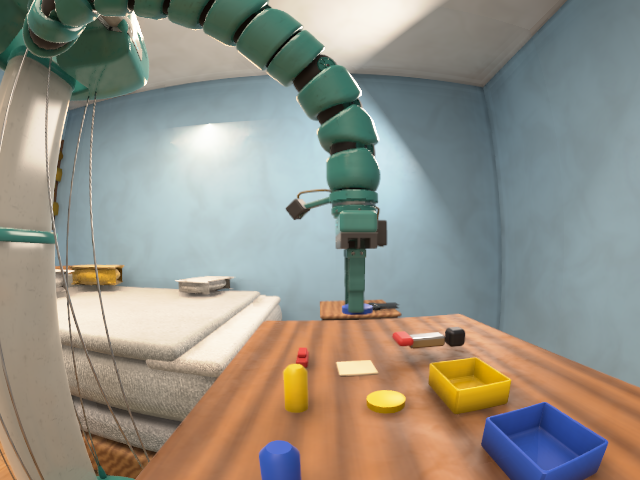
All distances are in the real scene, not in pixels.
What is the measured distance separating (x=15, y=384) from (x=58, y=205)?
3288 millimetres

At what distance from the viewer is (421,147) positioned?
105.95 inches

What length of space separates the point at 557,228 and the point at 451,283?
1094 mm

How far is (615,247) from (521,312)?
3.859ft

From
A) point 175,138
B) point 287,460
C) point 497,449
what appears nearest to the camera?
point 287,460

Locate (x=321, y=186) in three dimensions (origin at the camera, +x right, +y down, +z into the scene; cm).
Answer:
(1.3, -46.4, 266.9)

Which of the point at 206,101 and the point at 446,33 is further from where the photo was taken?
the point at 206,101

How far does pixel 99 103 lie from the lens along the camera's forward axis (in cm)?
269.9

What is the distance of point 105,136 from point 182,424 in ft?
11.545

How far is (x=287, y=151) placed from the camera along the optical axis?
2681 mm

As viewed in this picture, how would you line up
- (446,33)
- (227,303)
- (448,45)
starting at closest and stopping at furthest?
1. (227,303)
2. (446,33)
3. (448,45)

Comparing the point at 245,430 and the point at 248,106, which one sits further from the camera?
the point at 248,106

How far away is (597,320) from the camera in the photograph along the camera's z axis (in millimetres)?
1376

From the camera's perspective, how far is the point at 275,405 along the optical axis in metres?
0.313

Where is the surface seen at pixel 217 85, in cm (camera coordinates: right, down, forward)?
(-101.6, -153.2, 270.7)

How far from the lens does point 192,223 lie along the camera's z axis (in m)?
2.649

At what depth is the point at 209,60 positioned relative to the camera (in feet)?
7.754

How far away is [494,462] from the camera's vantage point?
0.579 feet

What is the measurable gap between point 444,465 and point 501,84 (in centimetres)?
320.8

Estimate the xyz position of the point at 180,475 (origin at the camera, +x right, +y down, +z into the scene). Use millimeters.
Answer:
(-107, 181, 174)

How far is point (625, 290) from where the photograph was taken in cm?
116.1

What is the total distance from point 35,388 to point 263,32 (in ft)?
2.896

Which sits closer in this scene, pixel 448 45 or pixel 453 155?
pixel 448 45
